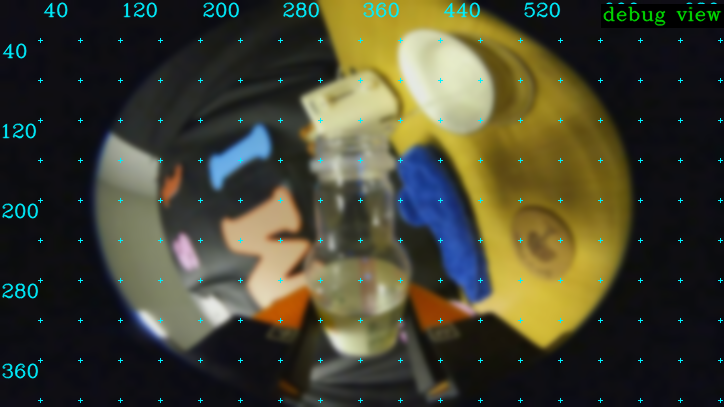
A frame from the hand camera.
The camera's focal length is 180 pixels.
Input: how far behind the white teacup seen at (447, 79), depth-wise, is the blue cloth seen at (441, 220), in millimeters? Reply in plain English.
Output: By about 254 millimetres.
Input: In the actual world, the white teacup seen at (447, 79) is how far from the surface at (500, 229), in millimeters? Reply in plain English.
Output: Looks like 238 millimetres.
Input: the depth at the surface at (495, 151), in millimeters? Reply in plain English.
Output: Close to 155 millimetres.
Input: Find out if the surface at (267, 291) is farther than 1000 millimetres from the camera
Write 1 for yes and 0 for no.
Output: 0
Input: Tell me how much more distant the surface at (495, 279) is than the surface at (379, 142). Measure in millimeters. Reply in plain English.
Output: Around 184 millimetres, I think.
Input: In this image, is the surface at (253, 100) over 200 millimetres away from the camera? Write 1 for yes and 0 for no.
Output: 1
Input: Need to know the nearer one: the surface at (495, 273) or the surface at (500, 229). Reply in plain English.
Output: It's the surface at (500, 229).
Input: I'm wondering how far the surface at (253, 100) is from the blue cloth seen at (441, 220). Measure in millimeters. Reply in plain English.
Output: Straight line: 868 millimetres.
